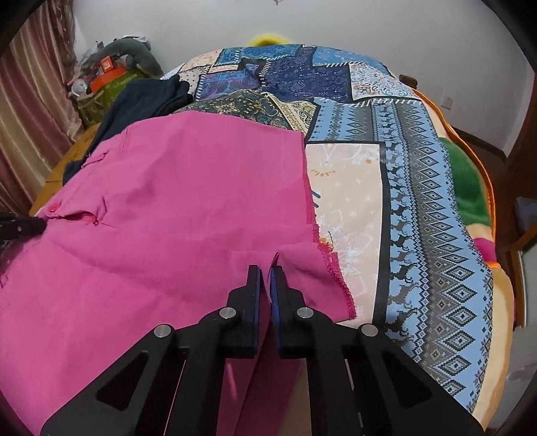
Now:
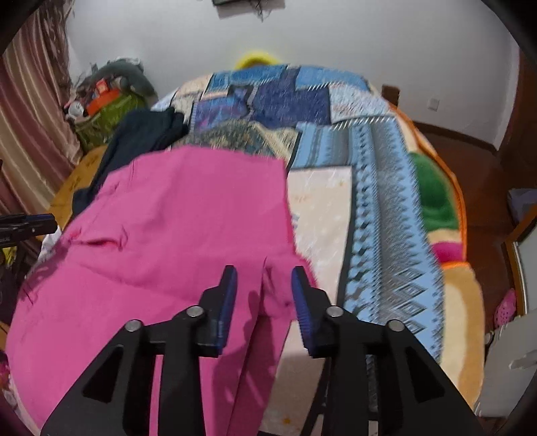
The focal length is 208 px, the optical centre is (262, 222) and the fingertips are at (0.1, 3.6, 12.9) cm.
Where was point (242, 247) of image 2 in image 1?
[252, 227]
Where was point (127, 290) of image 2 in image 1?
[100, 276]
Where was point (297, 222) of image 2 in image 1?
[318, 201]
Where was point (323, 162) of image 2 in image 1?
[346, 138]
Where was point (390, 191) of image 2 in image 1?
[423, 175]
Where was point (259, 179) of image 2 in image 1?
[273, 150]
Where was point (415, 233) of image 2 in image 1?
[454, 224]
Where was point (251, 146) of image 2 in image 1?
[263, 115]
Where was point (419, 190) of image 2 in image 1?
[452, 178]
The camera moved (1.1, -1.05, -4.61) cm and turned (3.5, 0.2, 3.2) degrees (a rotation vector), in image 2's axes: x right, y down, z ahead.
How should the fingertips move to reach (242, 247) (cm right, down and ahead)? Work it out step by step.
In image 1: (252, 227)
Lens distortion: small
With the camera's turn undone = (252, 227) rotated by (-3.5, -0.2, -3.2) degrees = (252, 240)
Shift in x = 252 - 242 = 10 px
Pixels from centre = 252 - 262 = -10 px
Depth = (focal length · move right - pixels from centre · move ahead) / shift = (208 · 1.1 - (-10) · (-4.61)) / 10 = (228.8 - 46.1) / 10 = 182.7 / 10 = 18.3 cm
Right of the camera = (x - centre x) · depth / focal length = (242 - 262) · 18.3 / 208 = -1.8 cm
Down from the camera = (y - centre y) · depth / focal length = (247 - 222) · 18.3 / 208 = 2.2 cm
From the fingertips = (right, down, depth) - fingertips = (-1.8, 2.2, 18.3) - (0.1, 3.6, 12.9) = (-1.9, -1.4, 5.4) cm
Between the fingers? no
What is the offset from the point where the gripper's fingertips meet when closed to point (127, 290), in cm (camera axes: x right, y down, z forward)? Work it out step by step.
In image 1: (100, 276)
Lens distortion: too large to triangulate
Depth by eye ≈ 15.4 cm
Right of the camera ≈ -12.4 cm
Down from the camera ≈ 6.3 cm
From the fingertips = (right, down, depth) - fingertips = (-12.4, 6.3, 15.4) - (0.1, 3.6, 12.9) = (-12.5, 2.7, 2.5) cm
Between the fingers? no
